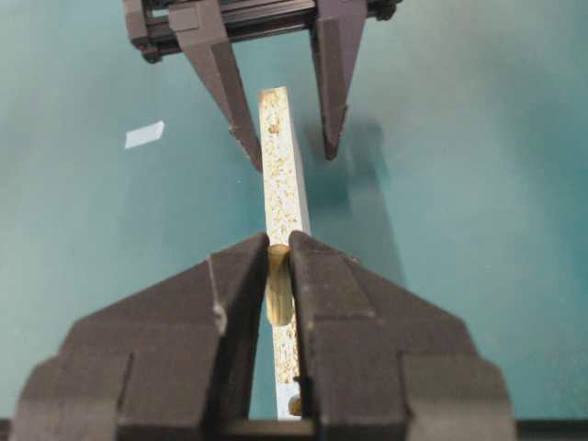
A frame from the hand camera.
| 3D dist the spot at pixel (412, 72) to the spot at pixel (233, 293) (centimeters) | 34.4 |
| the spot at pixel (397, 330) depth (centimeters) | 8.7 |
| the spot at pixel (323, 78) to the spot at pixel (513, 17) straight line (centimeters) | 21.8 |
| viewer distance to the spot at pixel (412, 72) (centimeters) | 41.7 |
| true distance the spot at pixel (432, 252) to the spot at pixel (397, 330) (centimeters) | 22.6 |
| nearer of the spot at pixel (323, 78) and the spot at pixel (513, 17) | spot at pixel (323, 78) |
| range to the spot at pixel (432, 252) (centimeters) | 30.5 |
| closest to lens, the spot at pixel (233, 293) or the spot at pixel (444, 163) | spot at pixel (233, 293) |
